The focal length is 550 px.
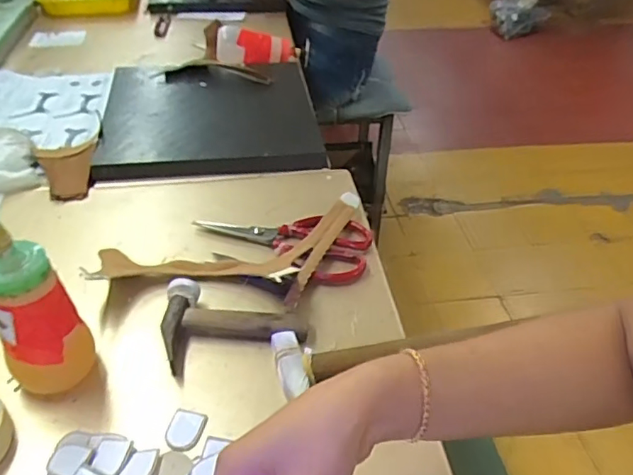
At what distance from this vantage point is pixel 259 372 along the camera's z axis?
0.478m

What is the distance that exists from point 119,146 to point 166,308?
0.311 metres

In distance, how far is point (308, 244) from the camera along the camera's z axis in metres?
0.591

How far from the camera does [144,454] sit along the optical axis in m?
0.401

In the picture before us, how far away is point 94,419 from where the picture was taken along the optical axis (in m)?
0.443

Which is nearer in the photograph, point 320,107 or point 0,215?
point 0,215

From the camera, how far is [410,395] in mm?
316

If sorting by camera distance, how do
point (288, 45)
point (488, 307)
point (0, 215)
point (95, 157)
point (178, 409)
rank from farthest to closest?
point (488, 307) > point (288, 45) > point (95, 157) > point (0, 215) > point (178, 409)

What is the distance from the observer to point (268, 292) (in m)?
0.548

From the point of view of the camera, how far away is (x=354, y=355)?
0.474m

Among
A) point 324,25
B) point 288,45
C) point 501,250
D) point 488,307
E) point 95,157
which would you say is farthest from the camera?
point 501,250

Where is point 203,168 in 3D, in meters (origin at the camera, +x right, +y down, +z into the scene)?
(-0.145, -0.089, 0.703)

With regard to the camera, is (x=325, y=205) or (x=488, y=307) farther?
(x=488, y=307)

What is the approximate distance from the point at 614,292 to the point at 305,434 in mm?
1580

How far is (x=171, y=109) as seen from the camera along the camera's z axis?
2.632 ft

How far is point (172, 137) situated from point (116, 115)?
0.338 ft

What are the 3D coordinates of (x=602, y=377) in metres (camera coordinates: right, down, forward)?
(0.183, 0.090, 0.351)

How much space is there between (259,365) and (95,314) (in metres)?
0.171

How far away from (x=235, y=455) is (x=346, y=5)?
3.490ft

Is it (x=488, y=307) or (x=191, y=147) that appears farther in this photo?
(x=488, y=307)

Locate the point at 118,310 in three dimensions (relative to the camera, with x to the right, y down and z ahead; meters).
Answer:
(-0.189, 0.069, 0.523)

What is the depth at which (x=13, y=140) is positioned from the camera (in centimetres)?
70.1

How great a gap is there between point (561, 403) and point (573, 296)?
135.0 centimetres
